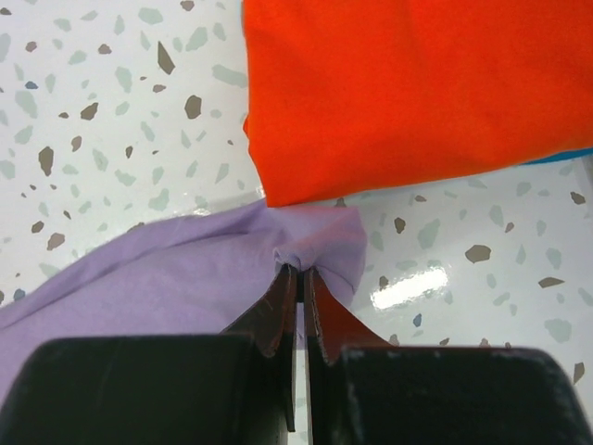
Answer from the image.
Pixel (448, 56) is 2.9 inches above the table.
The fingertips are 5.8 inches off the table.
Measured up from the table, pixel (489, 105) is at 2.9 inches.
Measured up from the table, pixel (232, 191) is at 0.0 inches.
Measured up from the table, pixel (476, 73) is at 2.9 inches.
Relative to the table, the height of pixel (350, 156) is 2.9 inches.
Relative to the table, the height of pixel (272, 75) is 2.4 inches.
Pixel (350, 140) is 3.0 inches above the table.
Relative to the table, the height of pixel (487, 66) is 2.9 inches.
